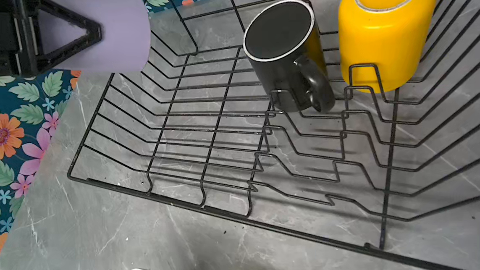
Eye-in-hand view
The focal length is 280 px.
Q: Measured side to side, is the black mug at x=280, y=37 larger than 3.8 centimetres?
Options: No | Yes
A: Yes
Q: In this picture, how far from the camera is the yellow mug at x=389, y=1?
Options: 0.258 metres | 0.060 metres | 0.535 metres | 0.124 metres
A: 0.258 metres
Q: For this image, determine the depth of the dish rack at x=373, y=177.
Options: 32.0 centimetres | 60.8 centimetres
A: 32.0 centimetres
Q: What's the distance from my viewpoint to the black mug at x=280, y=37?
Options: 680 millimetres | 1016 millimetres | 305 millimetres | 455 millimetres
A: 305 millimetres
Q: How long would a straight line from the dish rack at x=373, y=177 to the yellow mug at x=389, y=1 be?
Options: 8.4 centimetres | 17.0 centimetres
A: 17.0 centimetres
